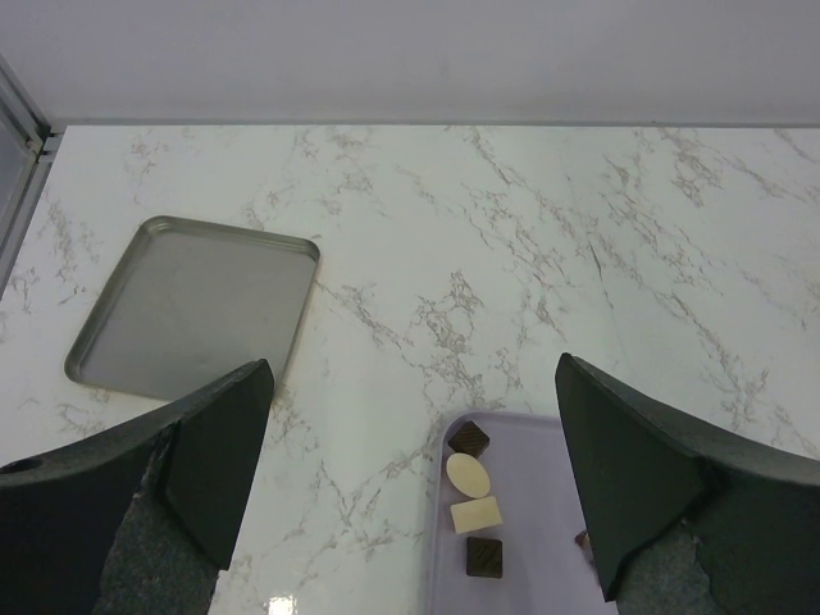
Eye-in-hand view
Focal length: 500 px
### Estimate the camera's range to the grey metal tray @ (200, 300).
47.8 cm

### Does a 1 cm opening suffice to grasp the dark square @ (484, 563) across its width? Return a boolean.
false

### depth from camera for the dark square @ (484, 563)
36.8 cm

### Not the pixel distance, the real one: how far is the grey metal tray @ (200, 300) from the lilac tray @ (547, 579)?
38.6 cm

